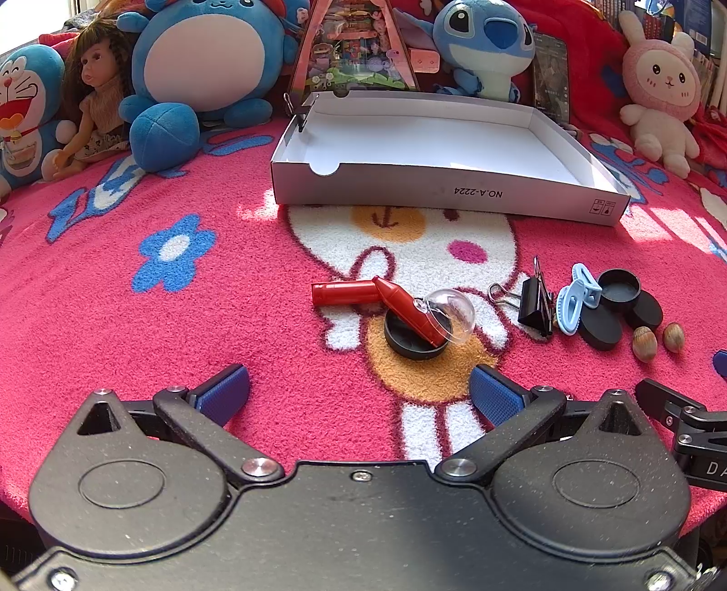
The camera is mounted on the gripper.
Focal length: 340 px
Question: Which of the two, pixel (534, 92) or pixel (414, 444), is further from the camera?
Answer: Pixel (534, 92) is the farther one.

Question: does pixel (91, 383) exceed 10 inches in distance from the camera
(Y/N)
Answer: N

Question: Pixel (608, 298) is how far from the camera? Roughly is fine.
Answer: It's 7 inches away.

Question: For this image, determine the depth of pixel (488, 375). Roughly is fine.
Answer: The camera is 5 inches from pixel (488, 375).

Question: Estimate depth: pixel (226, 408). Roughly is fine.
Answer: Close to 5 inches.

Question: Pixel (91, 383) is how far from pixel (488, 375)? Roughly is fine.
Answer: Straight line: 8 inches.

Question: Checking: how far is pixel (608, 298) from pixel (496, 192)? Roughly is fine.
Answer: Looks like 4 inches.

